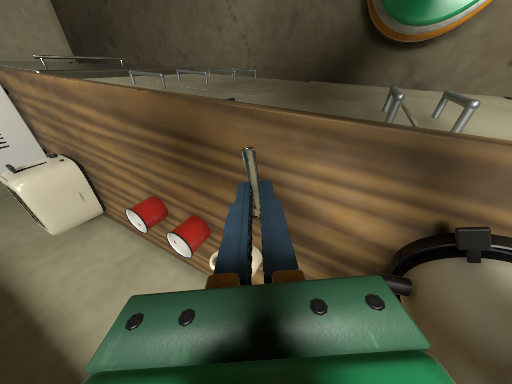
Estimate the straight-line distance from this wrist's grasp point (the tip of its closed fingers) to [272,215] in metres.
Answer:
0.06

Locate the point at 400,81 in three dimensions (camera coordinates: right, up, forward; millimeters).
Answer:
(657, 502, 858)

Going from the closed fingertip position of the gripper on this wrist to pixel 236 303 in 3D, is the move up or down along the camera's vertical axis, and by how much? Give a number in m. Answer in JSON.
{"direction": "down", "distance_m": 0.035}

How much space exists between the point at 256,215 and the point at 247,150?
132 mm

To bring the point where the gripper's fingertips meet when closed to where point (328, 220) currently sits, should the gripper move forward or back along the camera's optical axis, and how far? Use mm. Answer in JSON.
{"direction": "forward", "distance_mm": 159}

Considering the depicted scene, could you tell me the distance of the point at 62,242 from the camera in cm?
79.4

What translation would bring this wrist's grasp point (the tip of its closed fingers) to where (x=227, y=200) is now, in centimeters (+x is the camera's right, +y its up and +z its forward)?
(-6.4, -2.1, 26.0)

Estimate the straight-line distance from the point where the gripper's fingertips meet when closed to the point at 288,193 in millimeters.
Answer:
180

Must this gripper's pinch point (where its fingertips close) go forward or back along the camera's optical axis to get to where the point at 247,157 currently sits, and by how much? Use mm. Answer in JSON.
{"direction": "back", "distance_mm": 42}

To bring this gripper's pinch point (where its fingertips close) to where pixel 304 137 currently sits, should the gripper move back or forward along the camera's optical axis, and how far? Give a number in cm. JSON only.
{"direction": "forward", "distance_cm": 10.7}

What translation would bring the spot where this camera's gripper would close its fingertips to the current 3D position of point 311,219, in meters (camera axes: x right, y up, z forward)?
(0.101, -0.052, 0.175)

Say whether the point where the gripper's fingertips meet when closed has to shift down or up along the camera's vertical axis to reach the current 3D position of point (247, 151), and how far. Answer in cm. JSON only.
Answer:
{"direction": "up", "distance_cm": 2.3}

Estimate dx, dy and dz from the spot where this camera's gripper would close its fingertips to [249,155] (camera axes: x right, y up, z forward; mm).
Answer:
(-4, 22, -44)

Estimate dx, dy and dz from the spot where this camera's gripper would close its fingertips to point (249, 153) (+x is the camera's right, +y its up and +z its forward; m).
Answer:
(-0.004, 0.023, -0.046)

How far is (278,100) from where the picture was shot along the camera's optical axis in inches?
17.81

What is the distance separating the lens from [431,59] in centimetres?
78.2

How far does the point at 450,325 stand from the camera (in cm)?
19.0

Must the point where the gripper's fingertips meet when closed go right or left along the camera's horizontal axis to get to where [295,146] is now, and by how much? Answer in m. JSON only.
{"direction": "right", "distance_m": 0.061}
